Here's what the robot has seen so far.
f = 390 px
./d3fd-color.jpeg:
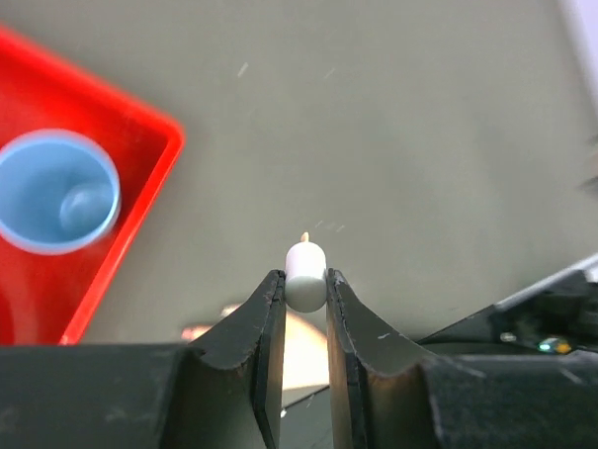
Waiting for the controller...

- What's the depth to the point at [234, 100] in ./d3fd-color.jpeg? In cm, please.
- 46.5 centimetres
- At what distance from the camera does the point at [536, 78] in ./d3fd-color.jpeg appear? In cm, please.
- 60.5 centimetres
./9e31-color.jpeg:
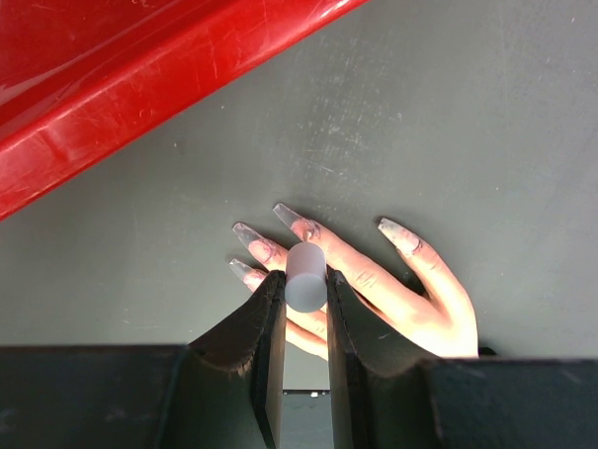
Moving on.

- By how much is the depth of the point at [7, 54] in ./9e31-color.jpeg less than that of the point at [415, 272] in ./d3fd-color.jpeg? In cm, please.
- 37.8 centimetres
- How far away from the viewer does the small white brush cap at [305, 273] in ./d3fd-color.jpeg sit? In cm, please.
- 13.3 centimetres
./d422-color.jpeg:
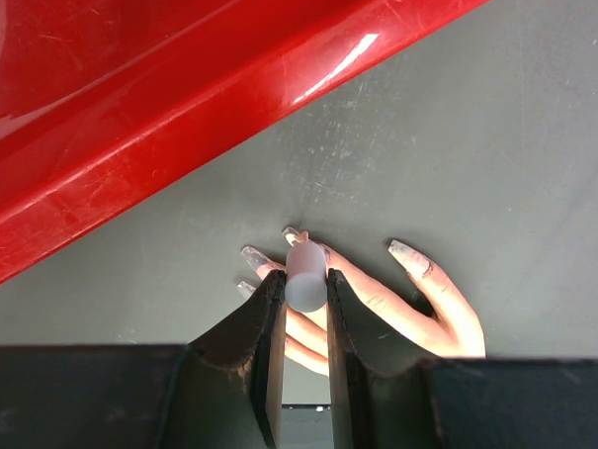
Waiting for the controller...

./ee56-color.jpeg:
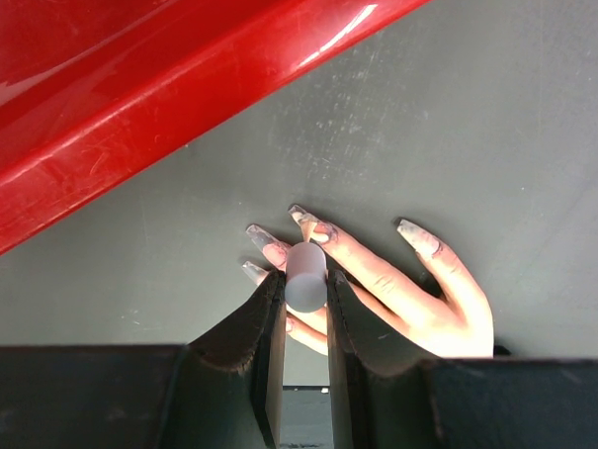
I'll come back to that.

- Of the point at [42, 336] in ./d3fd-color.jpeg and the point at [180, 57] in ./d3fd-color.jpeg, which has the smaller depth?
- the point at [42, 336] in ./d3fd-color.jpeg
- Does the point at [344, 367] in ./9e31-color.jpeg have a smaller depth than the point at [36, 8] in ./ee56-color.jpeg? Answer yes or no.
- yes
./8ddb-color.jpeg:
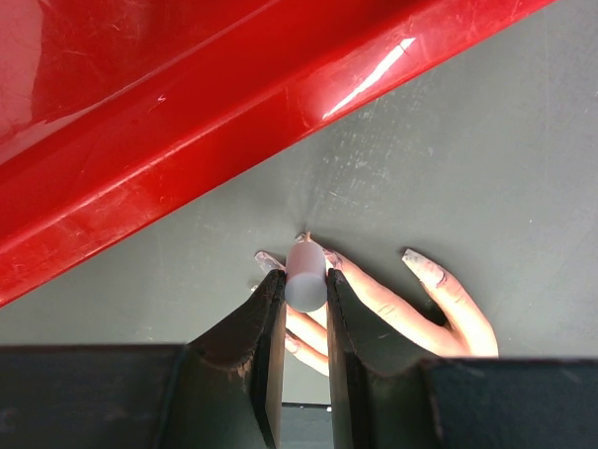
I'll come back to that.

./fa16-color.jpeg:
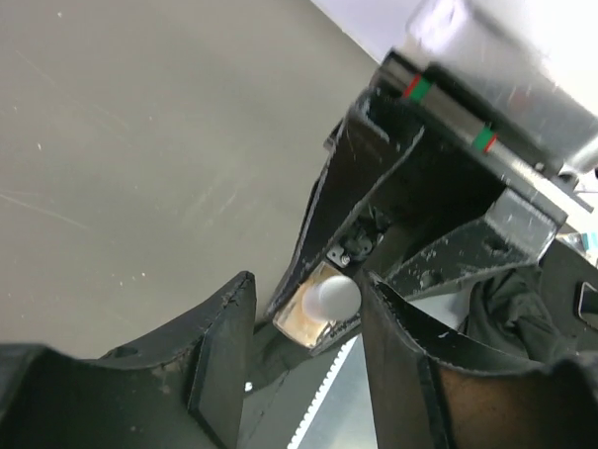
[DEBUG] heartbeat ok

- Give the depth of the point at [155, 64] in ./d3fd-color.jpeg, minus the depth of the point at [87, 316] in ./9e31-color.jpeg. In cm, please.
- 24.7 centimetres
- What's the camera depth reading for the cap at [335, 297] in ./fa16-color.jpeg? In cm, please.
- 13.5 centimetres
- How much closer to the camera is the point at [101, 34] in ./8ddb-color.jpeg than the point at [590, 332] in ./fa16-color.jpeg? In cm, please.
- 61.5 centimetres
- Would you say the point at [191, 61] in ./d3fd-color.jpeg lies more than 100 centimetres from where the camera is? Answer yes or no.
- no
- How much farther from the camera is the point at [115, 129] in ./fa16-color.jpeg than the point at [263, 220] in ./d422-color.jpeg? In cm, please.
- 33.6 centimetres
